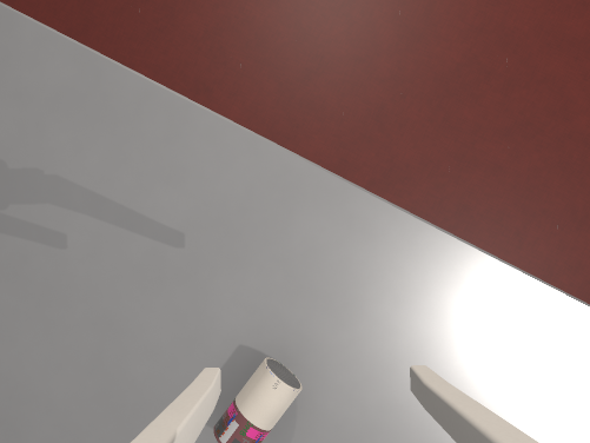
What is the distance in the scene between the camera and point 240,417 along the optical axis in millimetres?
269

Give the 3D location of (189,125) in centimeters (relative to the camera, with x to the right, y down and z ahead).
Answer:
(-8.0, -7.1, 30.5)

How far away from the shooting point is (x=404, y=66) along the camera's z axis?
1.030 meters

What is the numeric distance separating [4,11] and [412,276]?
0.365m

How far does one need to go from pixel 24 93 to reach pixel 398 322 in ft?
1.078

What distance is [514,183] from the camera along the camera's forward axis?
3.358ft

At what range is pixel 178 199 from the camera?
0.304 m

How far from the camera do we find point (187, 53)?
3.386ft

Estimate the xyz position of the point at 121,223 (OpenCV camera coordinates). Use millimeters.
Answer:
(-131, 2, 303)

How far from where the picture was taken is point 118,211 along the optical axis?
0.996 ft

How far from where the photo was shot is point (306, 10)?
1033 mm

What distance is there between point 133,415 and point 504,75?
3.540ft

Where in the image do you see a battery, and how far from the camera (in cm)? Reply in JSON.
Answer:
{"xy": [257, 409], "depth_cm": 26.8}

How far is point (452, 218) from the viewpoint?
1.022m
